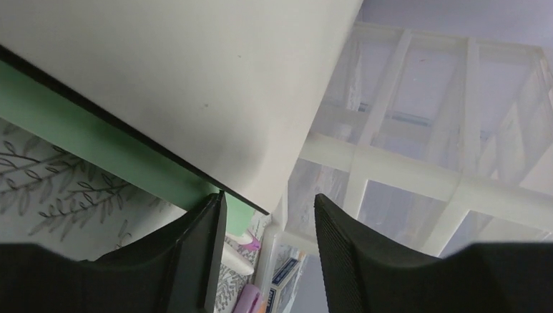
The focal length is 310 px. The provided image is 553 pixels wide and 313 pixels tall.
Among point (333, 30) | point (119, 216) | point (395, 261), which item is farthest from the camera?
point (333, 30)

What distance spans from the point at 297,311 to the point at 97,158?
69.8 cm

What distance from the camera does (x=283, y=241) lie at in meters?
0.328

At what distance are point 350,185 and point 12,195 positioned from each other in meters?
0.198

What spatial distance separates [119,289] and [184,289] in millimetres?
32

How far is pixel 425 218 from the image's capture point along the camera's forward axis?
0.229 metres

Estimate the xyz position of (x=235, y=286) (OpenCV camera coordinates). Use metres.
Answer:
(-0.036, 0.113, 0.265)

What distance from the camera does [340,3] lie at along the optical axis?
196 millimetres

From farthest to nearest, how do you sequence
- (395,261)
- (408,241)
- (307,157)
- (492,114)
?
1. (492,114)
2. (408,241)
3. (307,157)
4. (395,261)

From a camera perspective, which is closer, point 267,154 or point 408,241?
point 267,154

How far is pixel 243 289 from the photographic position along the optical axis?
28.4 centimetres

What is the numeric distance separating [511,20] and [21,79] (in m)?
0.482

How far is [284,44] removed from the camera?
5.72 inches

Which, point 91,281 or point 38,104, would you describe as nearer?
point 91,281

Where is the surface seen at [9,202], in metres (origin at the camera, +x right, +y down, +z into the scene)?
(-0.070, 0.012, 0.079)

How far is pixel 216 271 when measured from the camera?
0.120 meters

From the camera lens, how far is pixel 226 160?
13.2 cm

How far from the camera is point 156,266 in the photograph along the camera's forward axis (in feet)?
0.200

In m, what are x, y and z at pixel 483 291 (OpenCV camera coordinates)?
(0.023, 0.015, 0.035)

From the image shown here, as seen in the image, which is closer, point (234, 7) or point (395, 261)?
point (395, 261)

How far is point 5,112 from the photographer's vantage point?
2.72 inches

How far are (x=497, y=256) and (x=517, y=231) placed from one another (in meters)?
0.230
